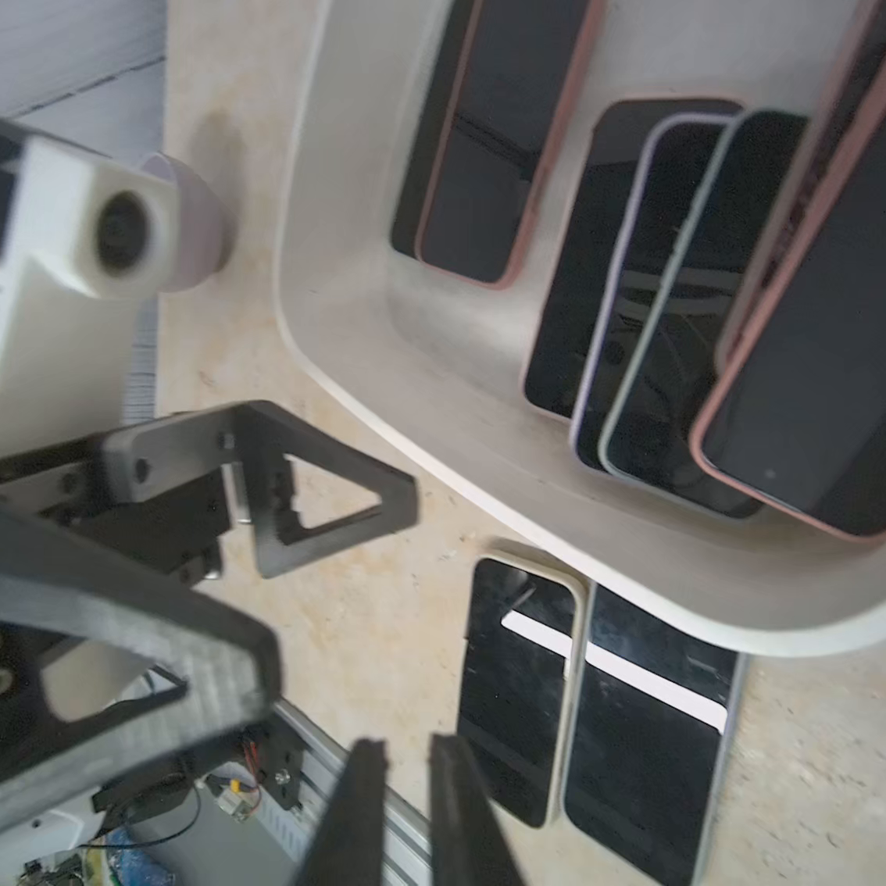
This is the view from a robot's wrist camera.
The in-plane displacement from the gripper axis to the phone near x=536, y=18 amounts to 2.6 inches right and 5.9 inches up.
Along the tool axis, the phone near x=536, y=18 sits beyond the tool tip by 11.2 inches.
